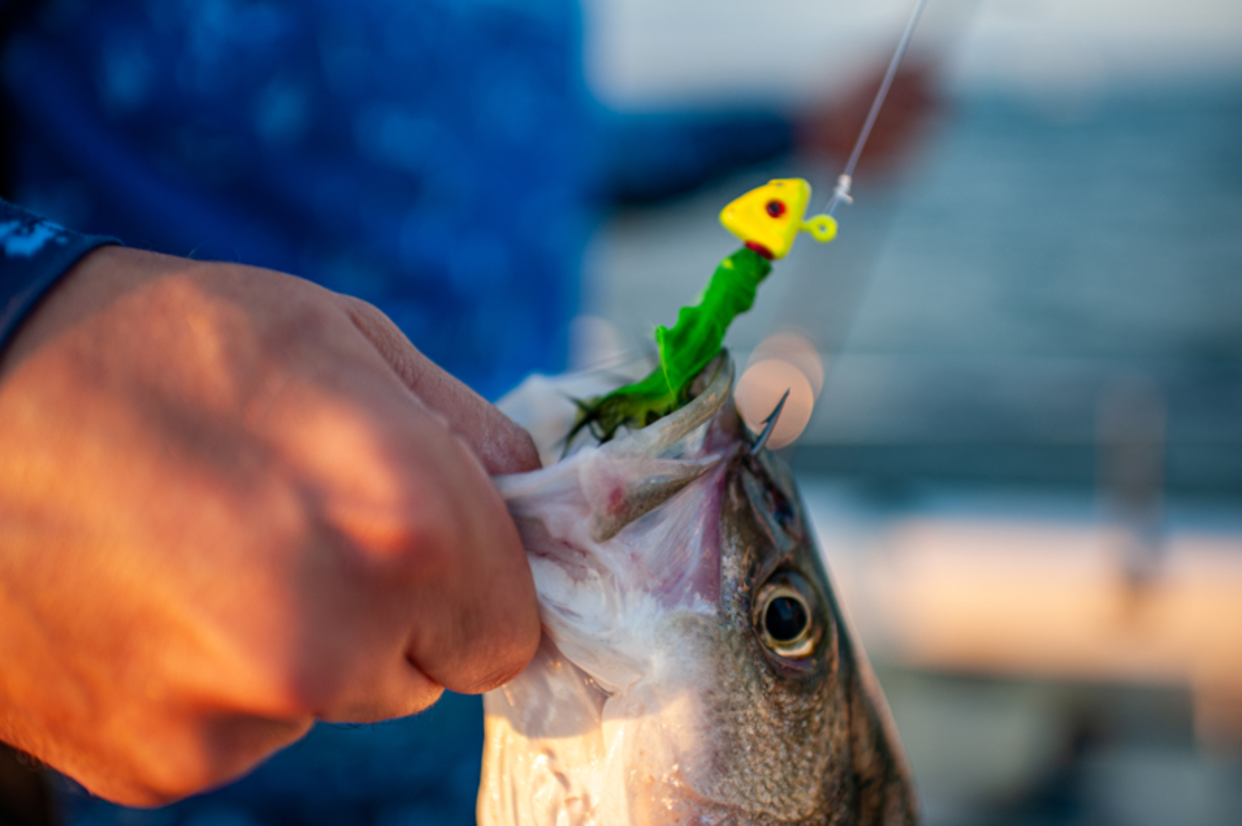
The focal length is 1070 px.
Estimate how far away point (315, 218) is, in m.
0.271
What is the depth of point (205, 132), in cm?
24.9
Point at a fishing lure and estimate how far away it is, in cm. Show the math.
Position in the image: (713, 312)
Edge pixels: (604, 440), (809, 185)
Size in pixels = √((809 - 604)² + (440 - 185)²) = 327 px
True size ≈ 5.6 cm
Depth = focal length · true size / size in pixels = 1070 · 5.6 / 327 = 18.3 cm
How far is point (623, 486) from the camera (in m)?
0.169
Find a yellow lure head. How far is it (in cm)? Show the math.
Position in the image: (775, 218)
Edge pixels: (721, 218), (831, 216)
Size in pixels = √((831 - 721)² + (218 - 216)²) = 110 px
True size ≈ 1.9 cm
Depth = focal length · true size / size in pixels = 1070 · 1.9 / 110 = 18.5 cm
